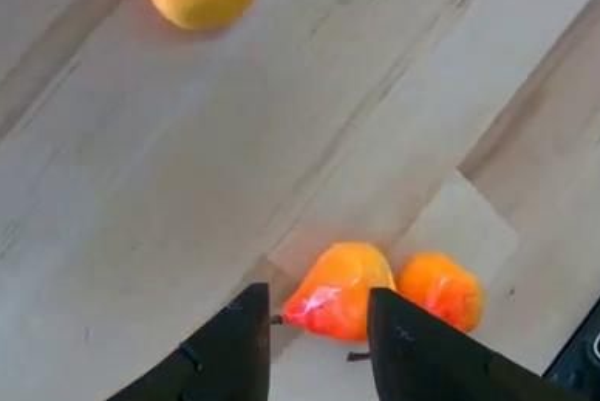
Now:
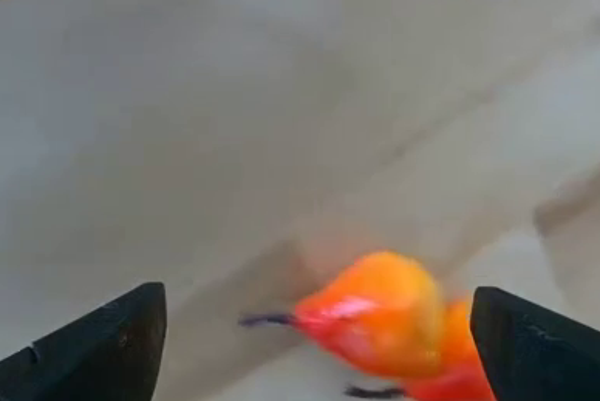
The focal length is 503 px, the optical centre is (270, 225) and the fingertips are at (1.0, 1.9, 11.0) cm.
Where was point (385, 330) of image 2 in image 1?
[351, 306]
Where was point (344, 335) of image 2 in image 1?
[323, 319]
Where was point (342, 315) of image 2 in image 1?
[317, 304]
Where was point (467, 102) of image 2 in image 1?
[368, 101]
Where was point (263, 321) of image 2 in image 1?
[271, 324]
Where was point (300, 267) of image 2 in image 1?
[280, 272]
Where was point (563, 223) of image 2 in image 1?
[487, 162]
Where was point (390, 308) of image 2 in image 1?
[349, 288]
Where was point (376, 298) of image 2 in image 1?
[337, 283]
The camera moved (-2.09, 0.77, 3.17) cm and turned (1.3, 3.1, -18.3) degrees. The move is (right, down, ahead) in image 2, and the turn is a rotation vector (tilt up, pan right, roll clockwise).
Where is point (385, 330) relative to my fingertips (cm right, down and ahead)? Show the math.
In image 1: (351, 306)
Lens distortion: small
Corrected for the turn = (351, 306) rotated by (-1.3, -3.1, 18.3) degrees = (293, 334)
Parallax in x = 293 − 385 = -92 px
Pixels from centre = 293 − 270 = 23 px
Depth = (focal length × move right − pixels from centre × move ahead) ÷ parallax = (503 × (-2.09) − 23 × 3.17) ÷ (-92) = (-1051.27 − 72.91) ÷ (-92) = -1124.18 ÷ (-92) = 12.2 cm
Right of the camera = (x − centre x) × depth ÷ focal length = (385 − 270) × 12.2 ÷ 503 = 2.8 cm
Down from the camera = (y − centre y) × depth ÷ focal length = (330 − 225) × 12.2 ÷ 503 = 2.5 cm
Offset = (right, down, depth) − fingertips = (2.8, 2.5, 12.2) − (1.0, 1.9, 11.0) = (1.8, 0.6, 1.2) cm
Would closing now pinch that exact spot? maybe
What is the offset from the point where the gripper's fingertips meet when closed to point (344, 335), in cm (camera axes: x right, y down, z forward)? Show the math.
In image 1: (323, 319)
Lens distortion: small
Corrected for the turn = (323, 319) rotated by (-1.3, -3.1, 18.3) degrees = (262, 338)
Parallax in x = 262 − 344 = -82 px
Pixels from centre = 262 − 270 = -8 px
Depth = (focal length × move right − pixels from centre × move ahead) ÷ parallax = (503 × (-2.09) − (-8) × 3.17) ÷ (-82) = (-1051.27 − (-25.36)) ÷ (-82) = -1025.91 ÷ (-82) = 12.5 cm
Right of the camera = (x − centre x) × depth ÷ focal length = (344 − 270) × 12.5 ÷ 503 = 1.8 cm
Down from the camera = (y − centre y) × depth ÷ focal length = (335 − 225) × 12.5 ÷ 503 = 2.7 cm
Offset = (right, down, depth) − fingertips = (1.8, 2.7, 12.5) − (1.0, 1.9, 11.0) = (0.8, 0.8, 1.5) cm
Would closing now pinch that exact spot? maybe
